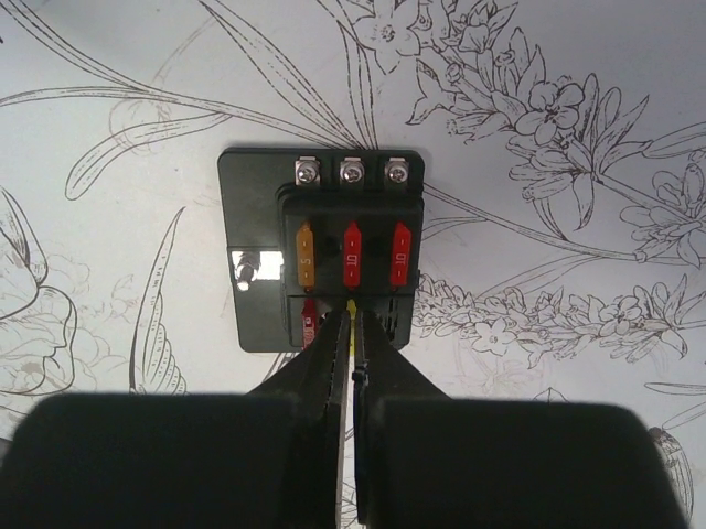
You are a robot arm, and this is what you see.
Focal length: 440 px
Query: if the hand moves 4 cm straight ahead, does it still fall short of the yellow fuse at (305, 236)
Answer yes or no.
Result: No
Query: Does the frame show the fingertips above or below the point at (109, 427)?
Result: The fingertips appear above the point at (109, 427) in the frame.
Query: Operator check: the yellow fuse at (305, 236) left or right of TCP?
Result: I'd say left.
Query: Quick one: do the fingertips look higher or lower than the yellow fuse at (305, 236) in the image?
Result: In the image, the fingertips appear lower than the yellow fuse at (305, 236).
